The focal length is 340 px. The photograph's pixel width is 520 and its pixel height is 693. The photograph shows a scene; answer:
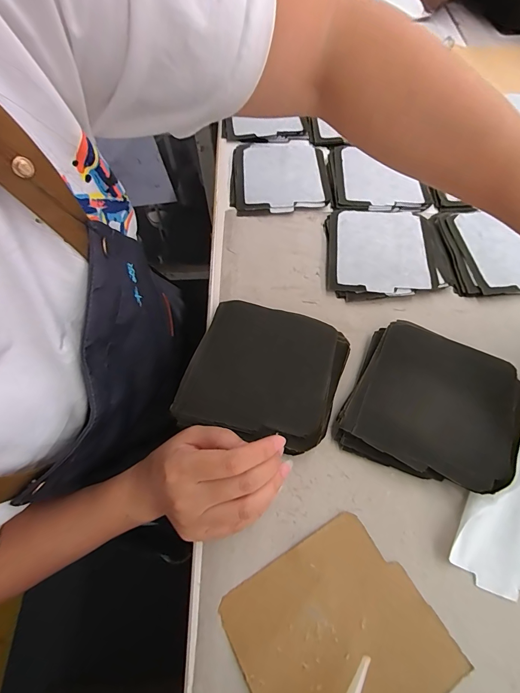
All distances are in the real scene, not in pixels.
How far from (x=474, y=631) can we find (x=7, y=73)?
0.447 meters

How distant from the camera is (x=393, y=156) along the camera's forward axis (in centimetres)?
27.9

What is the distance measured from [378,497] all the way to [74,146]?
345 mm

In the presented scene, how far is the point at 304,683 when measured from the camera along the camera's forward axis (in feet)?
0.700

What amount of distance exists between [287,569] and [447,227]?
0.443 metres

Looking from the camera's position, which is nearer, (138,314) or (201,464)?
(201,464)

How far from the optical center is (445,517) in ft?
0.875

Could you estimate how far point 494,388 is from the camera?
1.001 feet

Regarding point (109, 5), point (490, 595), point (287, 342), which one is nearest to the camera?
point (109, 5)

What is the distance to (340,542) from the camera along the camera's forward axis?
10.16 inches

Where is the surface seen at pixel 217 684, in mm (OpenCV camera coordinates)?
(-28, 231, 217)

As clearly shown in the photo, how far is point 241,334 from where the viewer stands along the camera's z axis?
14.01 inches

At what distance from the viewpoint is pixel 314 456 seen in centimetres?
29.7

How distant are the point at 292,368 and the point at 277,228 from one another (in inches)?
8.38

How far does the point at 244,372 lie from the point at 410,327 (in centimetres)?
18.1

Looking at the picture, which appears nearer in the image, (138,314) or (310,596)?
(310,596)

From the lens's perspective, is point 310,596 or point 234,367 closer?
point 310,596

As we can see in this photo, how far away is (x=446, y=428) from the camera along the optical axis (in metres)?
0.286

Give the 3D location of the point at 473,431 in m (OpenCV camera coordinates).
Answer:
(0.190, 0.076, 0.282)

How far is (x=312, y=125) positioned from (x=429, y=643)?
645 mm

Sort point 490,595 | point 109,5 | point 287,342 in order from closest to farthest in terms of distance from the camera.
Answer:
point 109,5
point 490,595
point 287,342

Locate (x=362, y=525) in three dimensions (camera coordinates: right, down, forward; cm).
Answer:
(8.6, 14.9, 26.5)

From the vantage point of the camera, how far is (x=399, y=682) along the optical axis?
0.209 metres
